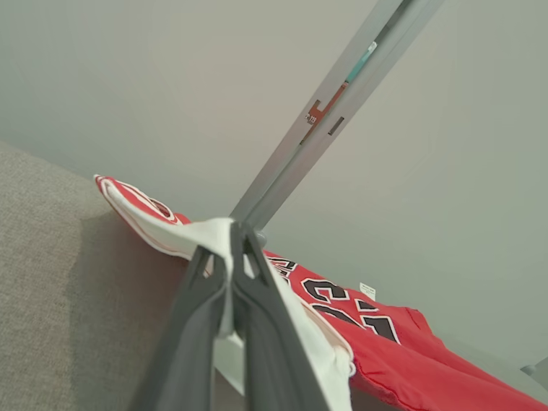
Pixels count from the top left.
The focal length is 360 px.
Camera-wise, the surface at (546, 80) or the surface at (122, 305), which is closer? surface at (122, 305)
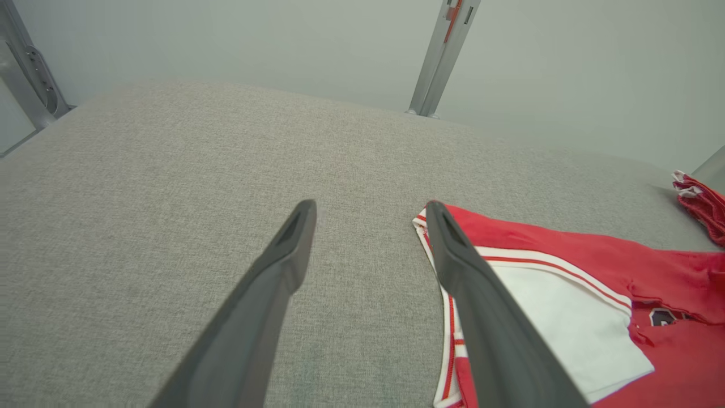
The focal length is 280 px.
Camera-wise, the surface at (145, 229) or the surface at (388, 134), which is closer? surface at (145, 229)
